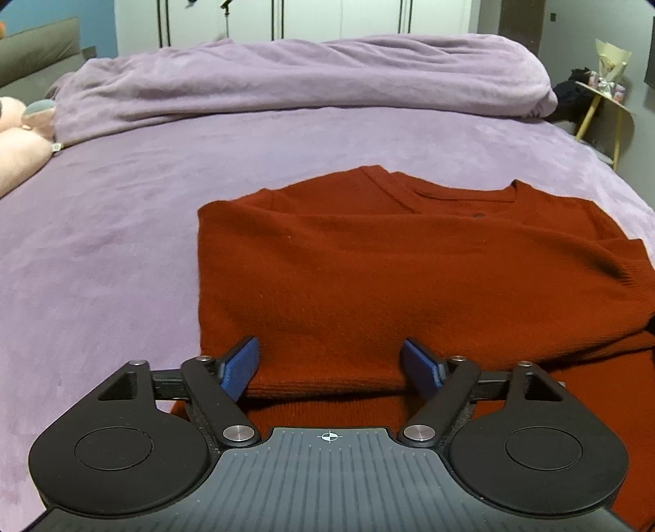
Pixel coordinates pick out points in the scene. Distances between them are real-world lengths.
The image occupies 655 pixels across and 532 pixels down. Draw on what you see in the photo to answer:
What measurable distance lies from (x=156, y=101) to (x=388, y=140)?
514 mm

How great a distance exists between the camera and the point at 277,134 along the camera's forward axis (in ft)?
1.362

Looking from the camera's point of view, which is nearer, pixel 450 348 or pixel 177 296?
pixel 450 348

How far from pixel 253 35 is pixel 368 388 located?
7.045 feet

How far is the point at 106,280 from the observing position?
198mm

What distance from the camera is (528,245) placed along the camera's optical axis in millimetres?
196

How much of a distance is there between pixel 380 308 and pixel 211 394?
101 mm

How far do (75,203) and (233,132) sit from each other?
0.263 m

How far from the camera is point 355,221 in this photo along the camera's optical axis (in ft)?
0.691

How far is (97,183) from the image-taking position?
0.330 m

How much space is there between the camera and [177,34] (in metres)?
1.419

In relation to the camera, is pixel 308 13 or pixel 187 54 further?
pixel 308 13

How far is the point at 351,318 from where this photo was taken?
0.153 metres

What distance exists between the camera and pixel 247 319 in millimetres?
156

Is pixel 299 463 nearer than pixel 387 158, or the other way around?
pixel 299 463

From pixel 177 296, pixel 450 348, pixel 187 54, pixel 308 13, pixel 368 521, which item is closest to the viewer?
pixel 368 521

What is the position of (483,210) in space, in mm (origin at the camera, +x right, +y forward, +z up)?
(141, 253, 56)

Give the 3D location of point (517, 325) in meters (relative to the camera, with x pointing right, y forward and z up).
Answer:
(0.109, 0.151, -0.031)

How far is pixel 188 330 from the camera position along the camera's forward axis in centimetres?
17.1

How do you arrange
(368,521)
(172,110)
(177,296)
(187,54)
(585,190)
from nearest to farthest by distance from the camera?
1. (368,521)
2. (177,296)
3. (585,190)
4. (172,110)
5. (187,54)

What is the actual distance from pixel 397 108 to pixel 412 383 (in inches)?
21.47

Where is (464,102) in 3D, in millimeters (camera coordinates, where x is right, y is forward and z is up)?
(286, 530, 356)

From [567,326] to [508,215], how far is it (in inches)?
5.27
